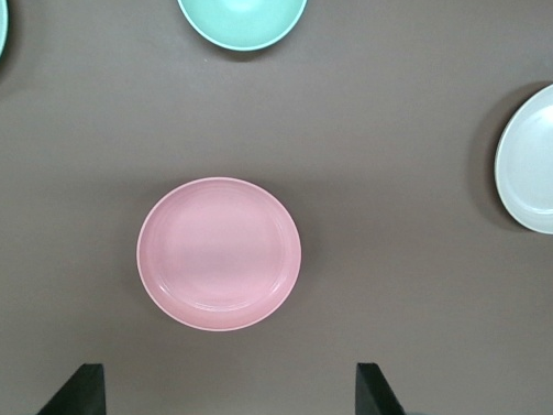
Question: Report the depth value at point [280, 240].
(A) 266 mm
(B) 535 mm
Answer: B

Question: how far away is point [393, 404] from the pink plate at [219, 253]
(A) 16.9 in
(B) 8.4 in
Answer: A

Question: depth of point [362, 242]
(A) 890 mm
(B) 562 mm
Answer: B

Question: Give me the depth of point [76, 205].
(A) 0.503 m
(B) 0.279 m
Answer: A

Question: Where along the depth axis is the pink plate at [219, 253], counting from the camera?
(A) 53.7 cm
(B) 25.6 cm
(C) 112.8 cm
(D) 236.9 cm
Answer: A

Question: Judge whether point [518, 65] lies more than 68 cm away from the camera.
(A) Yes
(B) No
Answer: B

